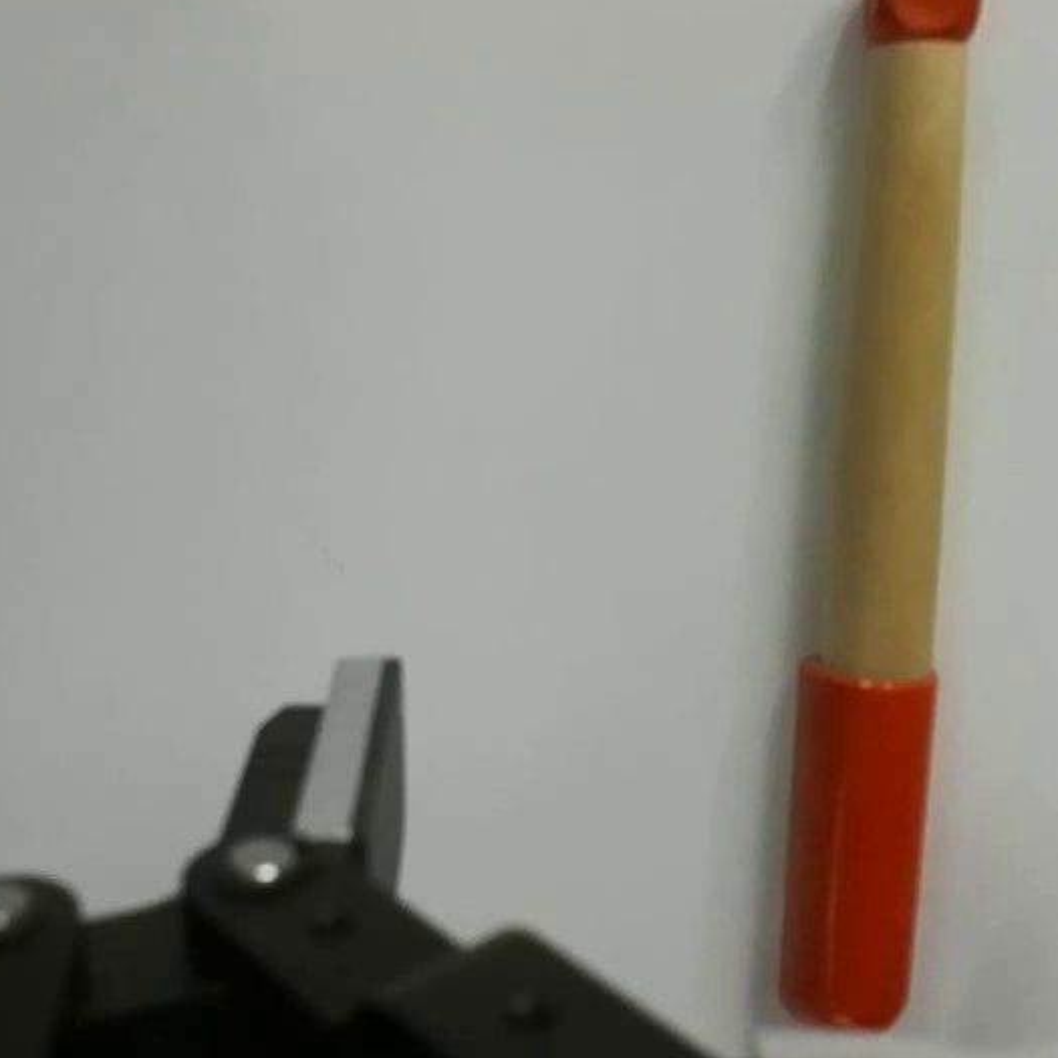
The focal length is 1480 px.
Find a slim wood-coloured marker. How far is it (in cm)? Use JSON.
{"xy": [859, 706], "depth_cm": 19.0}
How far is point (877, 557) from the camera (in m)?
0.189
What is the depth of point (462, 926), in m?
0.220
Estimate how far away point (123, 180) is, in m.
0.206
